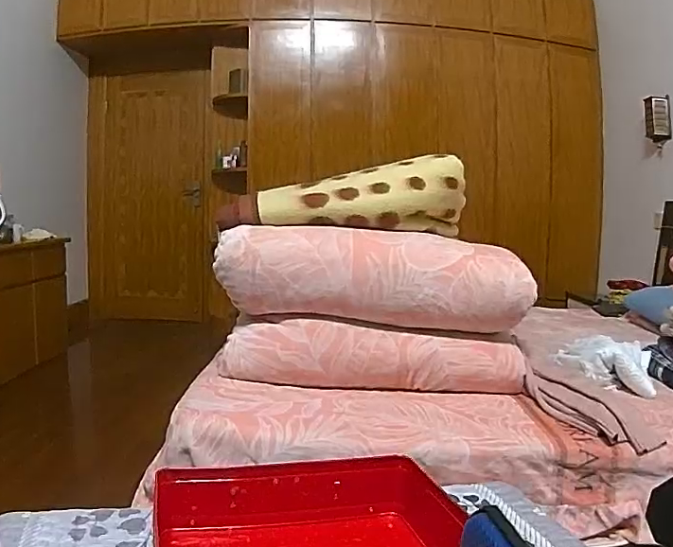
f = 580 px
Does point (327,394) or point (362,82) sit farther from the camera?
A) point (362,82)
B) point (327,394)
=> A
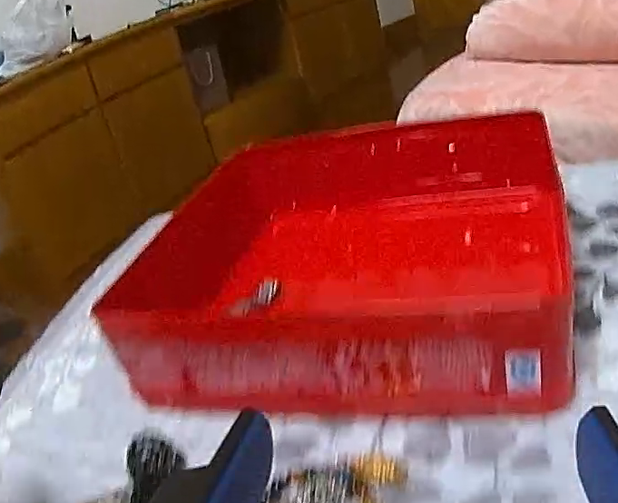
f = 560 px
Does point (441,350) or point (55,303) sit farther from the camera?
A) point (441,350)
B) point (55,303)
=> B
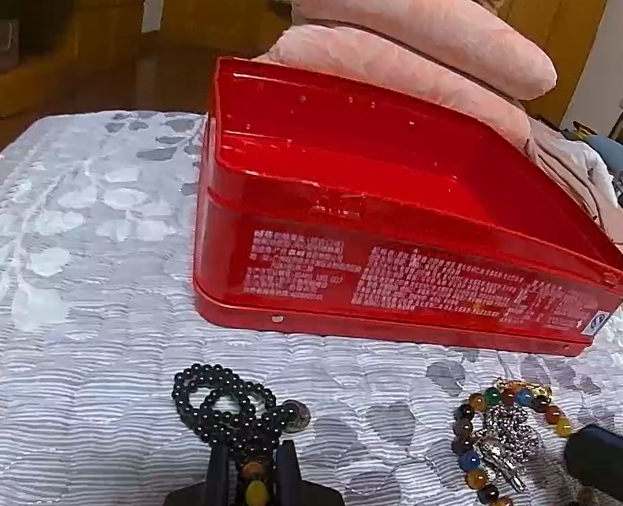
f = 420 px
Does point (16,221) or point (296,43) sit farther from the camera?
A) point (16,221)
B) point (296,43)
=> B
